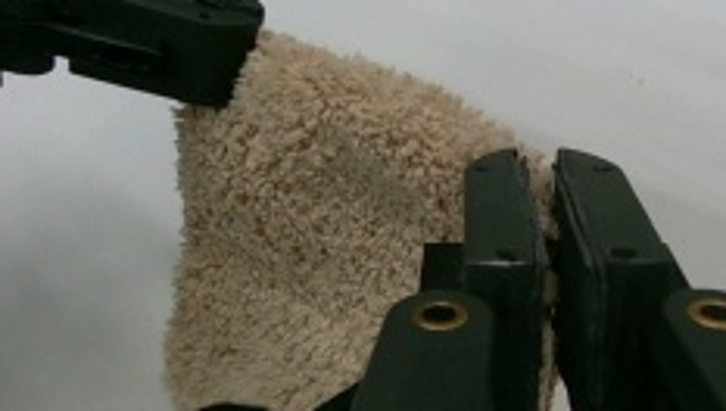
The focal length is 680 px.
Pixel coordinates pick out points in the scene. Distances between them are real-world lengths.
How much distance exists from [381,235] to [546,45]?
0.186 meters

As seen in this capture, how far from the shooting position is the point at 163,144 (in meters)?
0.337

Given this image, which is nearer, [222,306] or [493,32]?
[222,306]

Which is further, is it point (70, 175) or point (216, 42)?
point (70, 175)

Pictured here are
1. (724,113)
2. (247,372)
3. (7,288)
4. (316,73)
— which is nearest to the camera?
(316,73)

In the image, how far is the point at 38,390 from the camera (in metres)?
0.265

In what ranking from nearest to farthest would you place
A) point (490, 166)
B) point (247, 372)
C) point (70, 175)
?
point (490, 166)
point (247, 372)
point (70, 175)

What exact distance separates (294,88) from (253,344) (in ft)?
0.234

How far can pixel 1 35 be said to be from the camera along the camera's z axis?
15.2 centimetres

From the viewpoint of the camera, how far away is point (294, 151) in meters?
0.159

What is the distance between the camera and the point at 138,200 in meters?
0.316

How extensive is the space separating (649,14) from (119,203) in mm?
251

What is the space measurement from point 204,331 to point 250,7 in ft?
0.292

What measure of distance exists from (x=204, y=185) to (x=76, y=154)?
20.0 cm

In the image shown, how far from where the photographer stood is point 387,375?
62mm

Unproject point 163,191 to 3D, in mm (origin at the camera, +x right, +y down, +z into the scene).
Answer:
(-85, -7, 315)

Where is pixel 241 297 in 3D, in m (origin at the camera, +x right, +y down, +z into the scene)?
(-0.031, 0.024, 0.190)

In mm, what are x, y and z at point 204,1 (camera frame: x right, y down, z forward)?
(-37, -49, 166)

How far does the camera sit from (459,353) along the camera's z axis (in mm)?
64

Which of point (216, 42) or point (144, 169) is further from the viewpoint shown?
point (144, 169)

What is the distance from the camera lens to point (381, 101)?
13.9cm

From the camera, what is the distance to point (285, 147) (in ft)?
0.530

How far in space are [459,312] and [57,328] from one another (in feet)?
0.810
